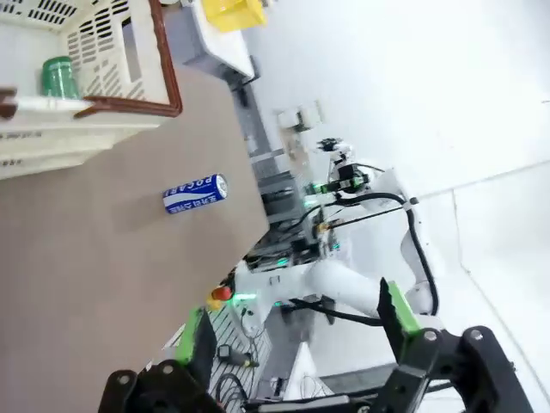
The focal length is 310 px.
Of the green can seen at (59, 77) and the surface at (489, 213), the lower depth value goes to the green can seen at (59, 77).
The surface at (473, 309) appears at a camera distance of two hundred sixty-two centimetres.
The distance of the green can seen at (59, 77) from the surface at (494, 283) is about three hundred seventy-eight centimetres.
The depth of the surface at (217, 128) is ninety-five centimetres.
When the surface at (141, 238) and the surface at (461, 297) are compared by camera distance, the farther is the surface at (461, 297).
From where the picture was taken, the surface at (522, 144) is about two hundred eighty-three centimetres away.
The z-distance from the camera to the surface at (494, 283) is two hundred seventy-seven centimetres.
